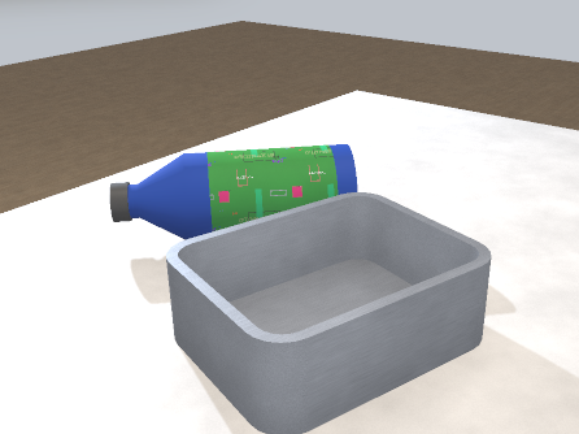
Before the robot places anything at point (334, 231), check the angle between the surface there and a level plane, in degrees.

90

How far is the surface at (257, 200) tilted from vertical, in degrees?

13

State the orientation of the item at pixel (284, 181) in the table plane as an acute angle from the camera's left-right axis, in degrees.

7

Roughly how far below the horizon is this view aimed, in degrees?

25

